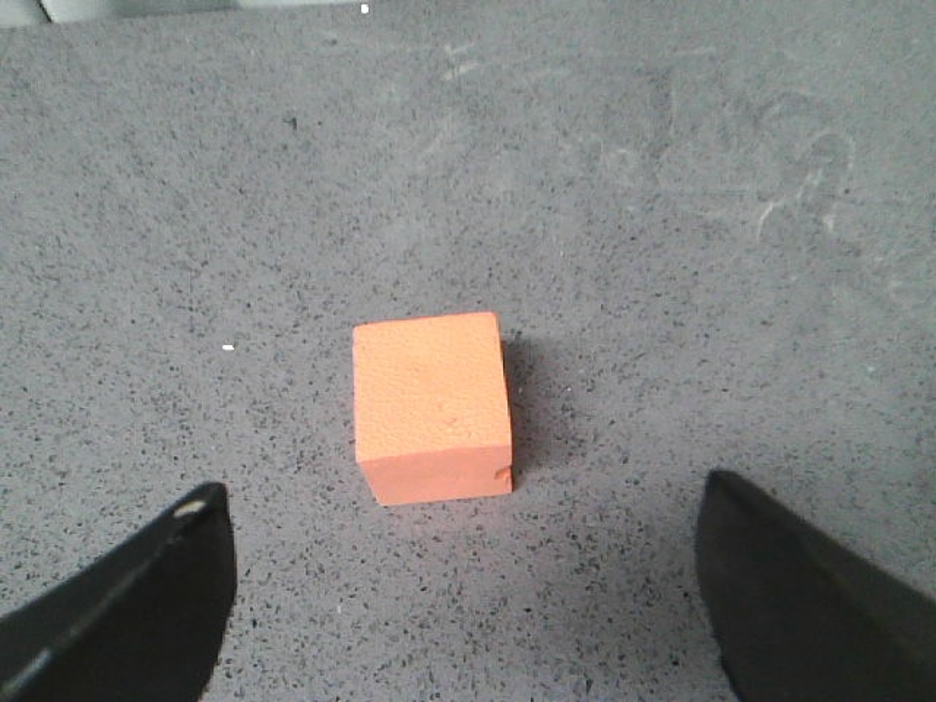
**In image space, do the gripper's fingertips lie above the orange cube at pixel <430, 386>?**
no

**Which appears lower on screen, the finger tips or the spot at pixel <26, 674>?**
the spot at pixel <26, 674>

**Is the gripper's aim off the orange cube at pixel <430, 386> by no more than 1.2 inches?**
no

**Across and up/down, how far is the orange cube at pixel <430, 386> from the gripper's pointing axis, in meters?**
left by 0.017 meters and down by 0.048 meters

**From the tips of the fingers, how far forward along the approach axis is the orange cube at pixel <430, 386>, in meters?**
0.160 meters

